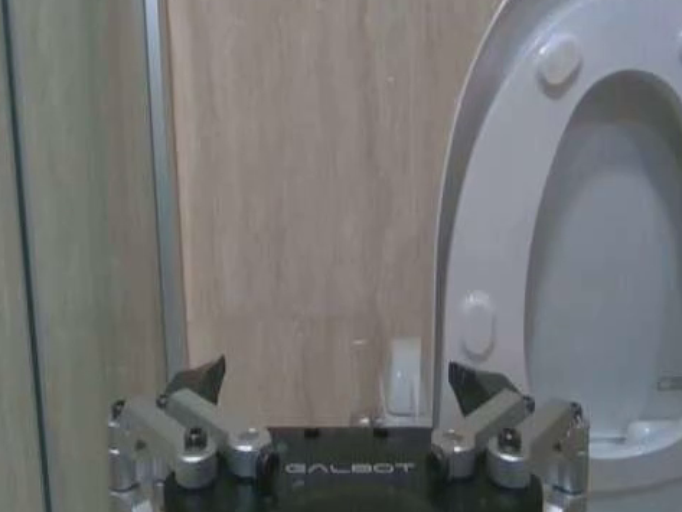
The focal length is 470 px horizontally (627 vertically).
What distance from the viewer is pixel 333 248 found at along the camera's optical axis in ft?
2.676

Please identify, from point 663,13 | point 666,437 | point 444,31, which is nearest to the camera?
point 663,13

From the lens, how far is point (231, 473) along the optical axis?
14.2 centimetres

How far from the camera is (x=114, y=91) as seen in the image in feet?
2.333

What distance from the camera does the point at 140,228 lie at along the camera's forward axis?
30.12 inches

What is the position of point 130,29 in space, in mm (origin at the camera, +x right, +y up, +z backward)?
(-342, 275, -732)

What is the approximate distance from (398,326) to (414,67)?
1.101 feet

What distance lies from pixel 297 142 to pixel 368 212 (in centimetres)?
15.2

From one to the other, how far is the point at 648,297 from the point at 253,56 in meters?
0.623

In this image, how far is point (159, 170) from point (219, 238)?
0.134 meters

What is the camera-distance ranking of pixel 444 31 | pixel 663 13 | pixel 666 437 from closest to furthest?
pixel 663 13 → pixel 666 437 → pixel 444 31

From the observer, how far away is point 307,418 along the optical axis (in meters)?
0.845

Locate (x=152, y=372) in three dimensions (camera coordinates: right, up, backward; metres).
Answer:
(-0.320, -0.148, -0.785)

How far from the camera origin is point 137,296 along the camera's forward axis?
2.494 ft

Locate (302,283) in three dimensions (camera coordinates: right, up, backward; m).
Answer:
(-0.069, -0.036, -0.823)

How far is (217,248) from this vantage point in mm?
817

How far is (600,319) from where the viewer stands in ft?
1.808

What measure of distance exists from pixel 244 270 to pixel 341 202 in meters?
0.192

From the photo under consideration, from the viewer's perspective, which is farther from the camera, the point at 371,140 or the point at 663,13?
the point at 371,140

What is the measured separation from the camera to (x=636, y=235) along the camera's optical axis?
1.768ft

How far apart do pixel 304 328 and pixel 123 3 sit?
0.503 m

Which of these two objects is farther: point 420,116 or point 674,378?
point 420,116
